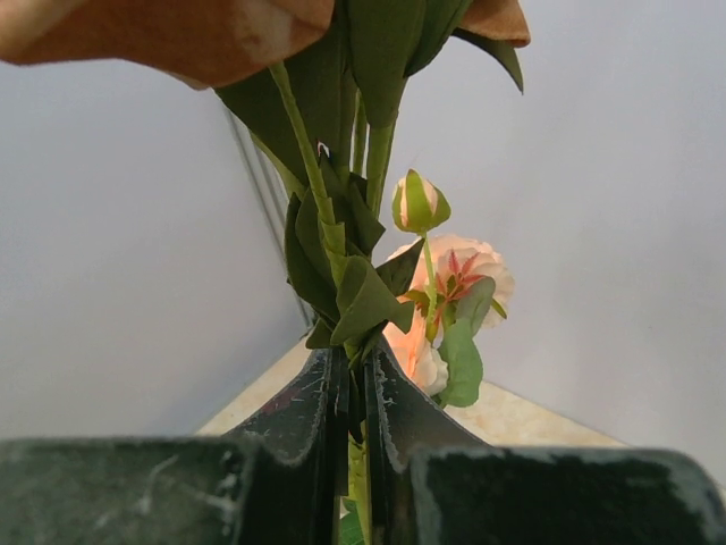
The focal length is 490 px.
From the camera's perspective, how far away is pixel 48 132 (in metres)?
0.55

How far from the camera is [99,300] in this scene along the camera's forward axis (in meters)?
0.64

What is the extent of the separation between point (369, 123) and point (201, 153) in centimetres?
64.7

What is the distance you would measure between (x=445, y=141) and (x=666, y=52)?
21.8 cm

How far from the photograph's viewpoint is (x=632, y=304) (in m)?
0.47

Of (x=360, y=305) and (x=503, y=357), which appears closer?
(x=360, y=305)

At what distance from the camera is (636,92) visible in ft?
1.22

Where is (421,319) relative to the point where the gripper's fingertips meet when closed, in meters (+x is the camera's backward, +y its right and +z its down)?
(-0.105, 0.032, 0.003)

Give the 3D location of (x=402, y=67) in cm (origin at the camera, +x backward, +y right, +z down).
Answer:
(-9.2, 0.7, -3.8)

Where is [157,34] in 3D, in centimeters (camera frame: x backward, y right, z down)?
(-7.1, -3.0, -3.4)

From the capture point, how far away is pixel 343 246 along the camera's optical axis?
10.5 cm

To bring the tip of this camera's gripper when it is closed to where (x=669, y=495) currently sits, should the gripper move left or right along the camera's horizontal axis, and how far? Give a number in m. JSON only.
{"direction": "right", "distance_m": 0.021}

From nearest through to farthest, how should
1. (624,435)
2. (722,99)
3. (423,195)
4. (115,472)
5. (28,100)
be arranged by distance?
1. (115,472)
2. (423,195)
3. (722,99)
4. (28,100)
5. (624,435)

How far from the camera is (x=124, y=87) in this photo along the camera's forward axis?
59.5cm

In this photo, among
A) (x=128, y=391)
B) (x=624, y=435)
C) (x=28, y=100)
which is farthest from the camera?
(x=128, y=391)

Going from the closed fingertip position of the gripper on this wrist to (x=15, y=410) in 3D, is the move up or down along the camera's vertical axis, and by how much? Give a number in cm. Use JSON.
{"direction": "down", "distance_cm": 14.8}

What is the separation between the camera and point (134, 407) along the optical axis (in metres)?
0.72

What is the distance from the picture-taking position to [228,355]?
820mm

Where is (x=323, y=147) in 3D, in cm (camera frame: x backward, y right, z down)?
(-9.9, -0.8, -2.5)

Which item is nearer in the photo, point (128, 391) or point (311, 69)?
point (311, 69)

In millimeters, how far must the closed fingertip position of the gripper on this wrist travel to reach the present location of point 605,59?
347

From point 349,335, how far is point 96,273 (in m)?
0.61

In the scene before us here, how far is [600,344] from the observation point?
52.7 centimetres

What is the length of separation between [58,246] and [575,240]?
584 mm

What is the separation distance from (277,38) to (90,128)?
0.60 m

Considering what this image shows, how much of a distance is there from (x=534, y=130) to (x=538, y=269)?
15.7 centimetres

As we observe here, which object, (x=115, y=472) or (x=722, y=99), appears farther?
(x=722, y=99)
